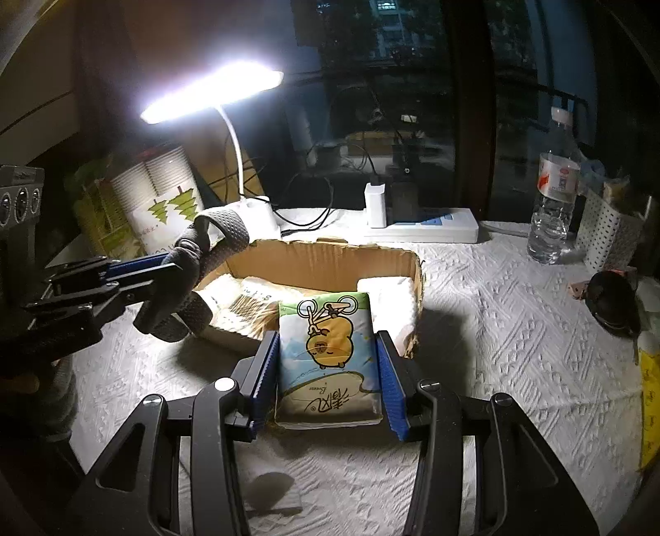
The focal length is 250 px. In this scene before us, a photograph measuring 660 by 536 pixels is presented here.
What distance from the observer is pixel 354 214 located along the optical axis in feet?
1.52

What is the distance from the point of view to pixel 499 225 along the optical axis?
0.36 metres

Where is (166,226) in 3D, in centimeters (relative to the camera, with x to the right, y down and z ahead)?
(-27.5, -7.3, 36.9)

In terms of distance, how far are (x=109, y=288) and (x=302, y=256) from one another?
217 mm

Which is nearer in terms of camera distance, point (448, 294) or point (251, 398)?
point (251, 398)

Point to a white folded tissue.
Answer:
(272, 491)

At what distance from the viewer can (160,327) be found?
158mm

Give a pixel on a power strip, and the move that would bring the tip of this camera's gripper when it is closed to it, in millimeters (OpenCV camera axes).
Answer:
[421, 227], offset (140, -99, 230)

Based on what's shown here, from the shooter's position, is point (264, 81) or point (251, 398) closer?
point (251, 398)

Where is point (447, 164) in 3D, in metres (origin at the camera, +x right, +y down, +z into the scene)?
(0.225, -0.195, 0.407)

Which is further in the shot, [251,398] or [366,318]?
[366,318]

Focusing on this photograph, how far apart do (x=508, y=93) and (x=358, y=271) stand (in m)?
0.41

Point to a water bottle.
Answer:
[553, 206]

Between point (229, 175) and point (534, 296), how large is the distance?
0.59 metres

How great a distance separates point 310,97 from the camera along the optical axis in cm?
39.0

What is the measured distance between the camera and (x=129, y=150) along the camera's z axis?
31.2 cm

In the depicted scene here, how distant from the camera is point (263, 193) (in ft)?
1.72

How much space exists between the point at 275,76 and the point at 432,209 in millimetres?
311

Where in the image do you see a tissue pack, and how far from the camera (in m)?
(328, 363), 0.104 m

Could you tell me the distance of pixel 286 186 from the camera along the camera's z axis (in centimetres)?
50.7

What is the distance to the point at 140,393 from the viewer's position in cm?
22.2
